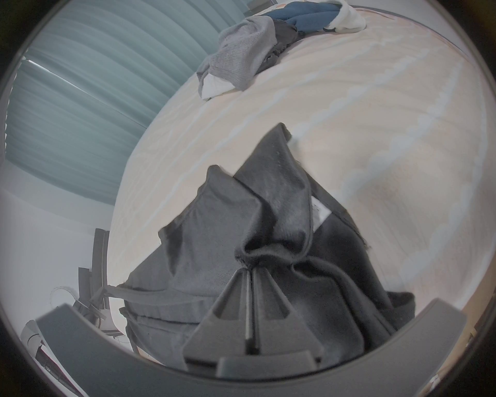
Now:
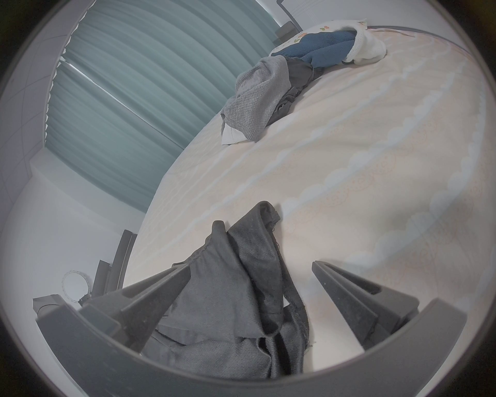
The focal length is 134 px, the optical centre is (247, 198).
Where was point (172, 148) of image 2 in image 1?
[135, 128]
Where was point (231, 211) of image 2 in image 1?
[229, 151]
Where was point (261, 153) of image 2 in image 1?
[253, 96]
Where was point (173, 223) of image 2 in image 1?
[151, 193]
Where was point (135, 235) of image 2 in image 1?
[107, 231]
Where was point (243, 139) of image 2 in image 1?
[230, 88]
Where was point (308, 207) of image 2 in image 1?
[320, 126]
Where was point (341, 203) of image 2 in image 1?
[350, 120]
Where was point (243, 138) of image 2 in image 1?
[230, 87]
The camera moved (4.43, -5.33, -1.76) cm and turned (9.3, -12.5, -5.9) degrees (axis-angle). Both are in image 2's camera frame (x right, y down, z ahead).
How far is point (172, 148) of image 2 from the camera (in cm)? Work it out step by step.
Same point in image 1: (135, 128)
Lens distortion: too large to triangulate
Depth ≈ 149.0 cm
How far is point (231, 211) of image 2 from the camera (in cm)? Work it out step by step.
Same point in image 1: (229, 151)
Lens distortion: small
Without the rotation = (229, 151) rotated by (-9.3, 12.5, 5.9) degrees = (262, 174)
Shift in y = 174 − 211 = -37 px
Pixels from centre = 174 − 198 = -24 px
Depth = (focal length × move down − pixels from centre × move ahead) ÷ shift = (134 × (-5.33) − (-24) × (-1.76)) ÷ (-37) = (-714.22 − 42.24) ÷ (-37) = -756.46 ÷ (-37) = 20.4 cm
